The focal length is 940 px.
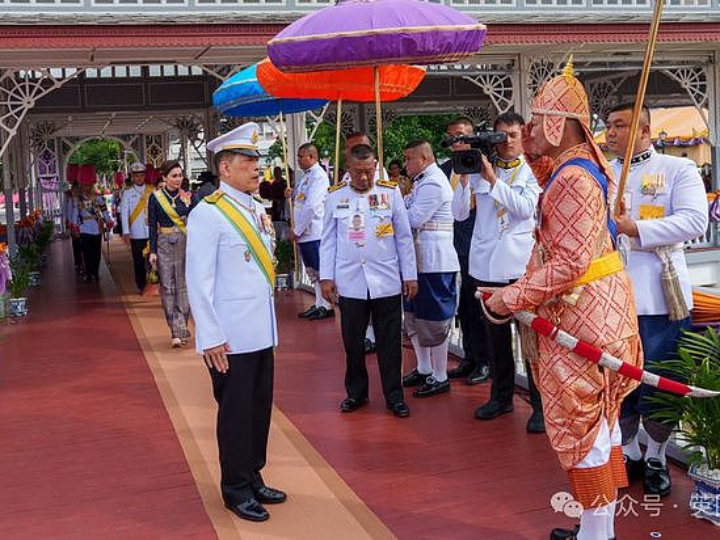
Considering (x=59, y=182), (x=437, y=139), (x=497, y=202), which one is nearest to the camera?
(x=497, y=202)

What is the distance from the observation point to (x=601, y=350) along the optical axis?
352 cm

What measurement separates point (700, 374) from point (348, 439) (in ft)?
7.49

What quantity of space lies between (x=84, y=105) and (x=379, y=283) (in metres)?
14.9

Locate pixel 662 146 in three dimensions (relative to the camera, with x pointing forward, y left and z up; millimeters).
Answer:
(27406, -8932, 3655)

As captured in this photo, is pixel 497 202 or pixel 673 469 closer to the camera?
pixel 673 469

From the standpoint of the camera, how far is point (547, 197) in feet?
11.9

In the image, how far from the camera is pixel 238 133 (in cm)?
458

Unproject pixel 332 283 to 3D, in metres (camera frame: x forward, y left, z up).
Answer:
(6.20, 0.18, -0.09)

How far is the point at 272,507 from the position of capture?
4585 mm

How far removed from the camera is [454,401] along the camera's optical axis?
6421 millimetres

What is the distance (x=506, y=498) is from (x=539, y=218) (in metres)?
1.56

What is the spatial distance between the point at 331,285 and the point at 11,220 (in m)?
9.21

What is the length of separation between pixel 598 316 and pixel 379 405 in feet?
10.0

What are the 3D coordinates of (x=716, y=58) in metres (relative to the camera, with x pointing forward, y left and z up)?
(15.86, -6.10, 3.62)

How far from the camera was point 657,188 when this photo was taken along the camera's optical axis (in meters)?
4.39

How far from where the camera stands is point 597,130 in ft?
92.4

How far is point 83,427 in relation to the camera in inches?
250

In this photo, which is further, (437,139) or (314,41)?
(437,139)

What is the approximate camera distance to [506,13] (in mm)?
13239

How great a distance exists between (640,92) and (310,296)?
8550mm

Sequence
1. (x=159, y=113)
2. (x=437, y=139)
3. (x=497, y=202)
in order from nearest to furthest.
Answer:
(x=497, y=202), (x=159, y=113), (x=437, y=139)

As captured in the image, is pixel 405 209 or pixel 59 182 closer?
pixel 405 209
